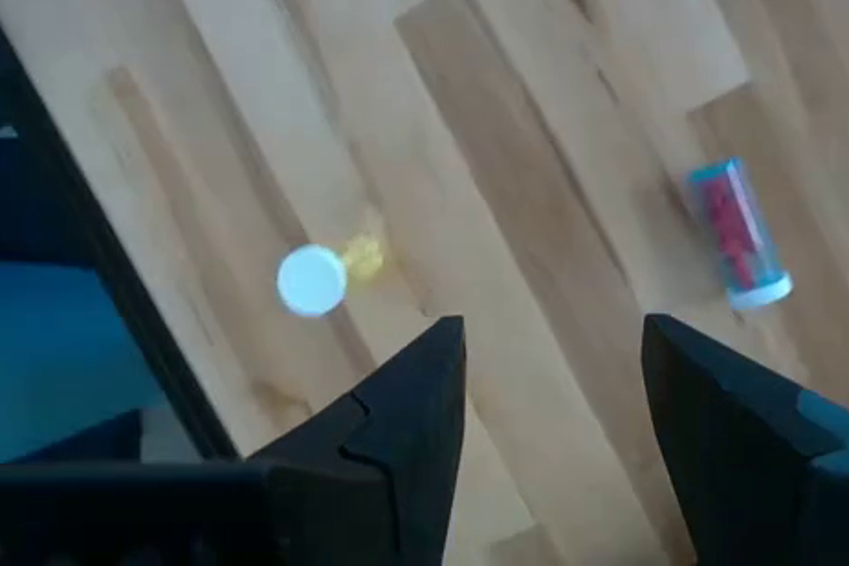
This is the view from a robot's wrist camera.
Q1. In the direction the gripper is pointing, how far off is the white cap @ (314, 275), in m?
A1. Still 0.105 meters.

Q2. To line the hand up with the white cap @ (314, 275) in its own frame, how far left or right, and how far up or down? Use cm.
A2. Move 8.3 centimeters left and 3.6 centimeters down.

